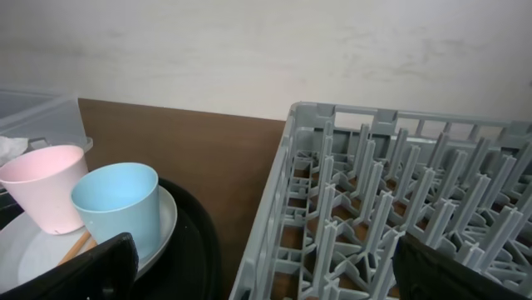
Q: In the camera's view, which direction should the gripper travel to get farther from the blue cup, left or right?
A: Right
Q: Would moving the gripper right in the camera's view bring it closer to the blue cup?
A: No
